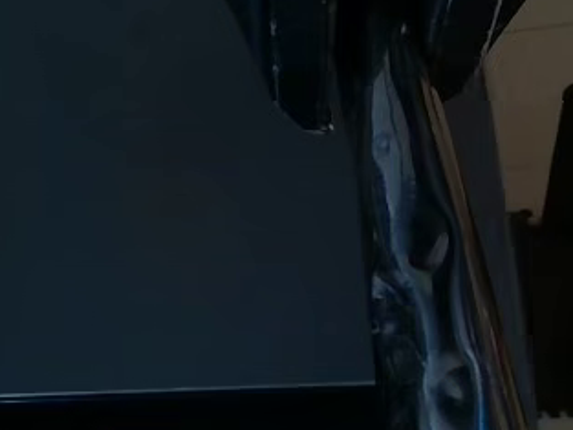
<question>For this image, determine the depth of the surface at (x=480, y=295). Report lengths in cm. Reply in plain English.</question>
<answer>Along the camera's viewing axis, the surface at (x=480, y=295) is 8.2 centimetres out.</answer>
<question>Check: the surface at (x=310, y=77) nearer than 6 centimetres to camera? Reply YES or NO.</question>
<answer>NO.</answer>
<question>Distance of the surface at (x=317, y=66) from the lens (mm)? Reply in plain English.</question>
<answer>From the lens, the surface at (x=317, y=66) is about 85 millimetres away.</answer>
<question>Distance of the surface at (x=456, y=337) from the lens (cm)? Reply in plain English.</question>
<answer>From the lens, the surface at (x=456, y=337) is about 8.1 centimetres away.</answer>
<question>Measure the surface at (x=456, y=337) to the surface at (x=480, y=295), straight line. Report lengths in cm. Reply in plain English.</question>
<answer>The actual distance between the surface at (x=456, y=337) and the surface at (x=480, y=295) is close to 0.6 centimetres.</answer>
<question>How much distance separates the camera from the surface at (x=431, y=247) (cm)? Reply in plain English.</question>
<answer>Along the camera's viewing axis, the surface at (x=431, y=247) is 8.2 centimetres out.</answer>
